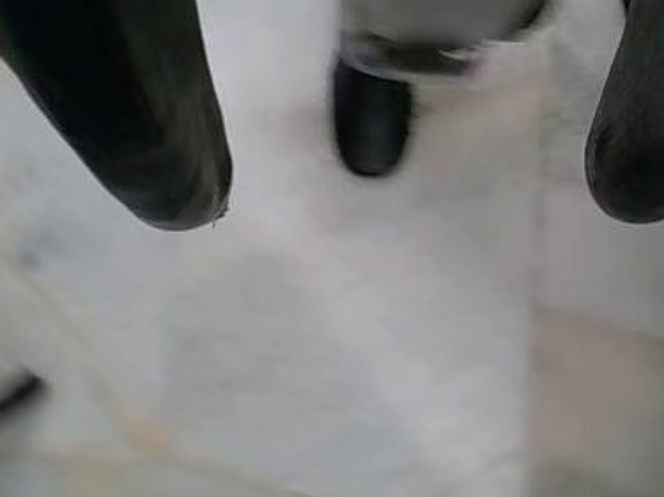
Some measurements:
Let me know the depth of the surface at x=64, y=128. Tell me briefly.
The surface at x=64, y=128 has a depth from the camera of 7.4cm.

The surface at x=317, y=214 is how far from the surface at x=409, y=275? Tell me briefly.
The segment joining the surface at x=409, y=275 and the surface at x=317, y=214 has a length of 9.5cm.

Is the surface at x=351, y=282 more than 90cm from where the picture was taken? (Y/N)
N

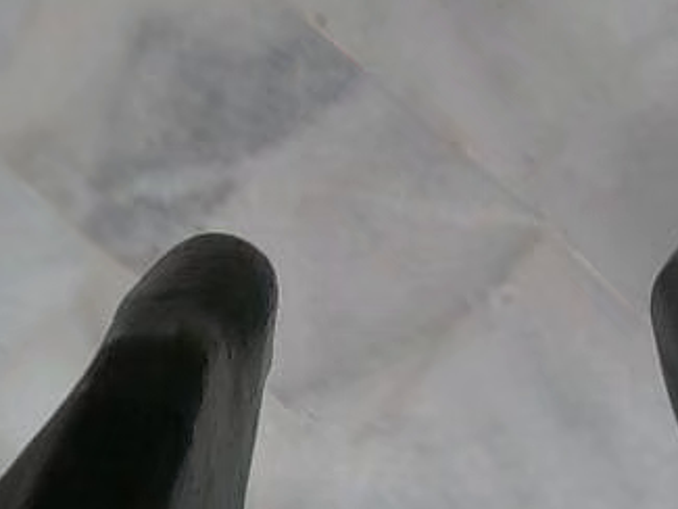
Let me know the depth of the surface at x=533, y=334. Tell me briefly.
The surface at x=533, y=334 has a depth from the camera of 61.5cm.

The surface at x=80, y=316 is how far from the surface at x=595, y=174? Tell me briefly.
The segment joining the surface at x=595, y=174 and the surface at x=80, y=316 has a length of 41.9cm.

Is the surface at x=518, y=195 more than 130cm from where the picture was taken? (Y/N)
N

